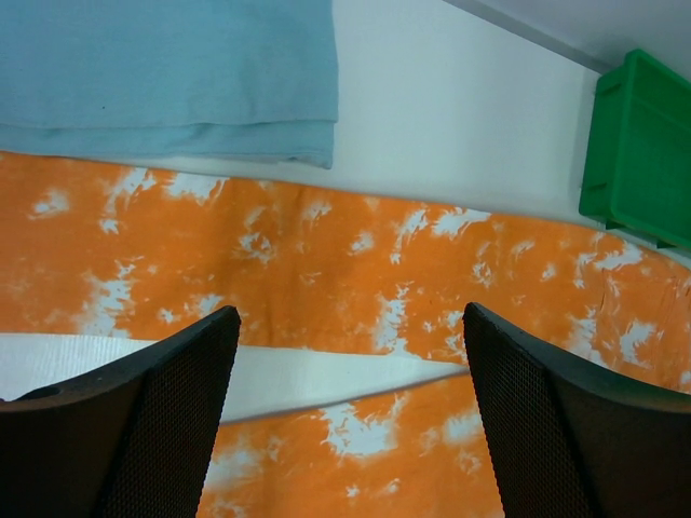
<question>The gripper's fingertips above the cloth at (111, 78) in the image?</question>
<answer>No.</answer>
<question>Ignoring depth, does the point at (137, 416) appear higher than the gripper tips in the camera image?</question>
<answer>No.</answer>
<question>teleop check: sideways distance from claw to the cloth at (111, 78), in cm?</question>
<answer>20.0 cm left.</answer>
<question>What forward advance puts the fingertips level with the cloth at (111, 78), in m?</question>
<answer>Approx. 0.263 m.</answer>
